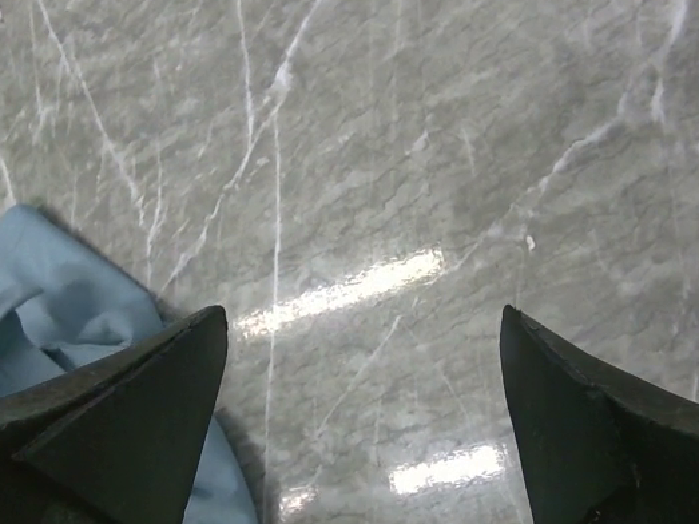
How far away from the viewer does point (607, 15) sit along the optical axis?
0.26 m

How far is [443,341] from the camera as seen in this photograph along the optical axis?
0.29m

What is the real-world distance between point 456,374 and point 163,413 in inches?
8.09

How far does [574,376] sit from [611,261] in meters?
0.19

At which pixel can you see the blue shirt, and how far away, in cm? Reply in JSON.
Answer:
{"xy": [22, 285], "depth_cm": 41.6}

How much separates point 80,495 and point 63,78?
1.393 feet

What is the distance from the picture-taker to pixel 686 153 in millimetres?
242

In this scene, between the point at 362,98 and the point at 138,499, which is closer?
the point at 138,499

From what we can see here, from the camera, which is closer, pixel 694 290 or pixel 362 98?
pixel 694 290

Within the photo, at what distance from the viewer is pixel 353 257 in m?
0.32

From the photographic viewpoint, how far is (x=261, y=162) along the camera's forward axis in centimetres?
34.2

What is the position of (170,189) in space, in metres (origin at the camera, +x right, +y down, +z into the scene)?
(-0.125, -0.051, 0.373)

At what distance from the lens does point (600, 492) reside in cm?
7.8

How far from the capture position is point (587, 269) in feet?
0.85

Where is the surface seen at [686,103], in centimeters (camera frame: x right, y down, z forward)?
(16.3, -7.7, 24.2)

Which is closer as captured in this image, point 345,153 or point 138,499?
point 138,499

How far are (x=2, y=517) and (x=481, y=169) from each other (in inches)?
10.19

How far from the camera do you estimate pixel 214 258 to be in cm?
35.7
